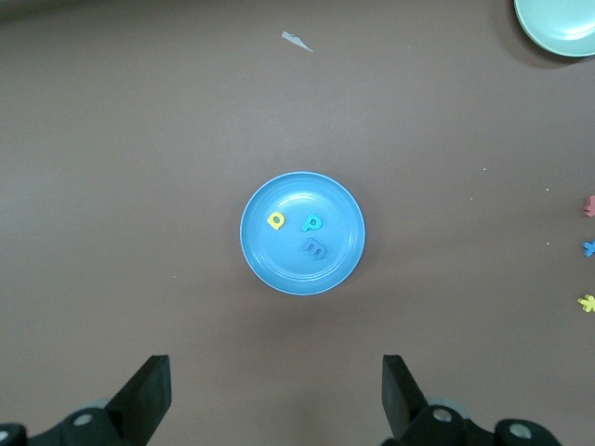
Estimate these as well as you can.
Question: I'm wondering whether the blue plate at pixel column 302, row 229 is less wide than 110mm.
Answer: nope

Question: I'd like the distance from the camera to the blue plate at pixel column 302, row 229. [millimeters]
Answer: 586mm

